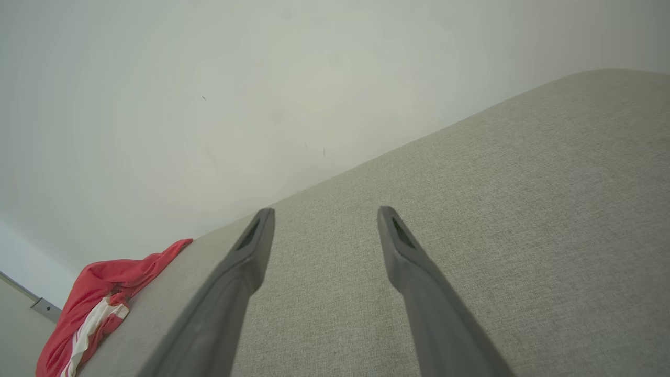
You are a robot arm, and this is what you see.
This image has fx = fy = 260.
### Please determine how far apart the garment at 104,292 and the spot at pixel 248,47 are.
~55.8 centimeters

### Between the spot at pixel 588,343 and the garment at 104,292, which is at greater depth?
the garment at 104,292

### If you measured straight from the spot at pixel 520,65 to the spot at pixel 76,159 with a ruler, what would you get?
~115.7 centimeters

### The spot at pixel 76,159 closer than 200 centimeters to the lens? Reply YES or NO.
YES

